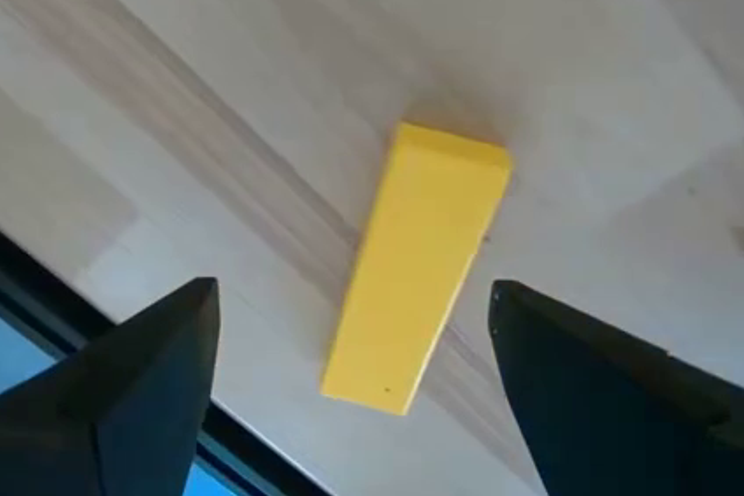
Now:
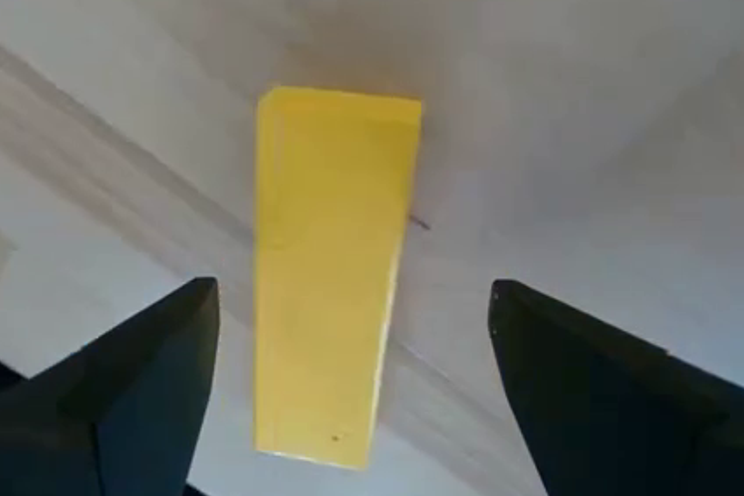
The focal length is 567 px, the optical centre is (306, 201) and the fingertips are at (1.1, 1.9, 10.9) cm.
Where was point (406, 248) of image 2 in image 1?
[476, 259]
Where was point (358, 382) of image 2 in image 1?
[413, 352]
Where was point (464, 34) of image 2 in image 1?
[547, 108]
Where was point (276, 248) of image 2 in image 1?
[377, 248]
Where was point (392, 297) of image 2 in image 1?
[456, 294]
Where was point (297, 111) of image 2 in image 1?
[418, 144]
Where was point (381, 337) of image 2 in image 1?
[441, 322]
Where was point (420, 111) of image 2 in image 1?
[510, 160]
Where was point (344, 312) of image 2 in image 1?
[415, 302]
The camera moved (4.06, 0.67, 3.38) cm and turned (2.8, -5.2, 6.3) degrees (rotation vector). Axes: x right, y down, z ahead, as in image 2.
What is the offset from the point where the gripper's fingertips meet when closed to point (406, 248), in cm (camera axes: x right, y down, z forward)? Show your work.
Same point in image 1: (476, 259)
Lens distortion: small
Corrected for the turn = (476, 259) rotated by (-2.8, 5.2, -6.3) degrees = (542, 267)
Shift in x = 542 - 406 = 136 px
Pixels from centre = 542 - 306 = 236 px
Depth = (focal length * move right - pixels from centre * move ahead) / shift = (567 * 4.06 - 236 * 3.38) / 136 = (2302.02 - 797.68) / 136 = 1504.34 / 136 = 11.1 cm
Right of the camera = (x - centre x) * depth / focal length = (406 - 306) * 11.1 / 567 = 2.0 cm
Down from the camera = (y - centre y) * depth / focal length = (248 - 201) * 11.1 / 567 = 0.9 cm
From the fingertips = (right, down, depth) - fingertips = (2.0, 0.9, 11.1) - (1.1, 1.9, 10.9) = (0.9, -1.0, 0.2) cm
Between the fingers? yes
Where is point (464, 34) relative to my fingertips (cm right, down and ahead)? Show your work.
Same point in image 1: (547, 108)
Lens distortion: small
Corrected for the turn = (547, 108) rotated by (-2.8, 5.2, -6.3) degrees = (597, 103)
Shift in x = 597 - 464 = 133 px
Pixels from centre = 597 - 306 = 291 px
Depth = (focal length * move right - pixels from centre * move ahead) / shift = (567 * 4.06 - 291 * 3.38) / 133 = (2302.02 - 983.58) / 133 = 1318.44 / 133 = 9.9 cm
Right of the camera = (x - centre x) * depth / focal length = (464 - 306) * 9.9 / 567 = 2.8 cm
Down from the camera = (y - centre y) * depth / focal length = (34 - 201) * 9.9 / 567 = -2.9 cm
From the fingertips = (right, down, depth) - fingertips = (2.8, -2.9, 9.9) - (1.1, 1.9, 10.9) = (1.7, -4.8, -1.0) cm
Between the fingers? no
